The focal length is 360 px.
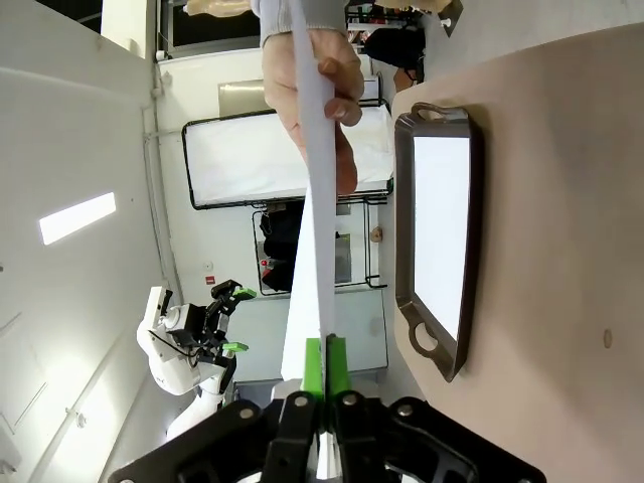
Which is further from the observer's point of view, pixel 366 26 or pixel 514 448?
pixel 366 26

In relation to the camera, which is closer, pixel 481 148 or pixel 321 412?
pixel 321 412

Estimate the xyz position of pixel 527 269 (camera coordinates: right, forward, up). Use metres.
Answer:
(0.210, 0.337, -0.019)

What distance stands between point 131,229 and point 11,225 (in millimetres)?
1734

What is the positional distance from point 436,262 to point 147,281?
3671 millimetres

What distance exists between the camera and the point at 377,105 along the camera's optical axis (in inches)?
139.67

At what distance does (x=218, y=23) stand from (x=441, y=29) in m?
2.766

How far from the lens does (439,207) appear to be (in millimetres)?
541

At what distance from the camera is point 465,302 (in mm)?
450

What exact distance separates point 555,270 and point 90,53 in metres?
3.342

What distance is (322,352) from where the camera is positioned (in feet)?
0.420

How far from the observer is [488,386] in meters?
0.428

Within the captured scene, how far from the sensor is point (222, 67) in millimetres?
3695

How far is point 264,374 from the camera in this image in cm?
479.4

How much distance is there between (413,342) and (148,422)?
3.351 meters

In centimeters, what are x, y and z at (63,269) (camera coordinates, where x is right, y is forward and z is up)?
(-183.3, 207.9, -12.9)

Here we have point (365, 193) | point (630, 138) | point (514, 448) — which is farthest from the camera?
point (365, 193)

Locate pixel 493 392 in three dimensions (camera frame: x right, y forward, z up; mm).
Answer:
(219, 414, -185)

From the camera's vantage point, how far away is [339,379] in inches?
4.58

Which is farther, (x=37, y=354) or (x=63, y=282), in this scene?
(x=63, y=282)

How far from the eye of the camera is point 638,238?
18.8 cm

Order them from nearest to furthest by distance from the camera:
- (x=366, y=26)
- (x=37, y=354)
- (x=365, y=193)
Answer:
(x=37, y=354) < (x=366, y=26) < (x=365, y=193)

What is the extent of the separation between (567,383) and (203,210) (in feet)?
14.087
